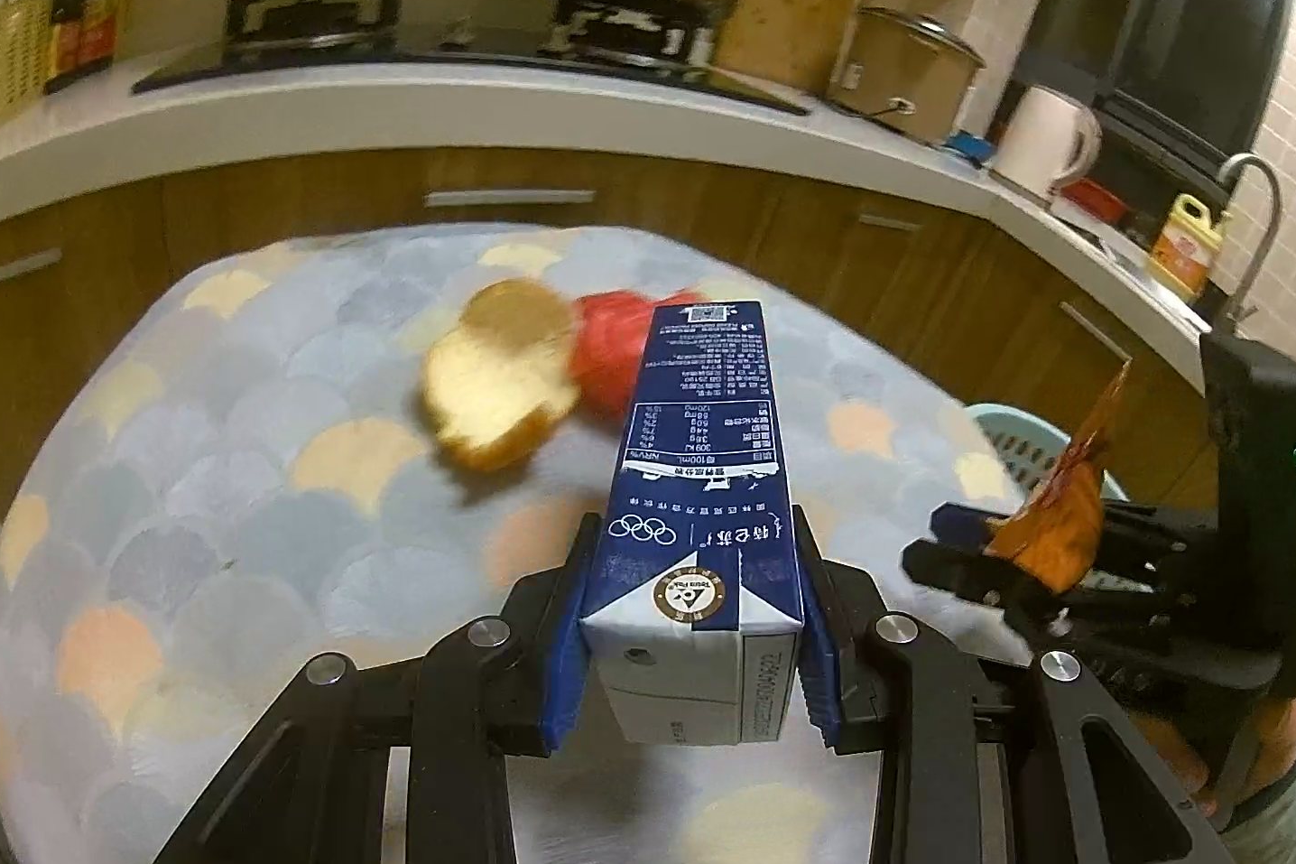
**Is the scallop-pattern cloth at (242, 502) neither right of the centre nor in the exact middle of the photo? Return JSON.**
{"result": "yes"}

**If this image were displayed normally, would the part of the scallop-pattern cloth at (242, 502) show up on the left or right half? Return JSON.**
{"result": "left"}

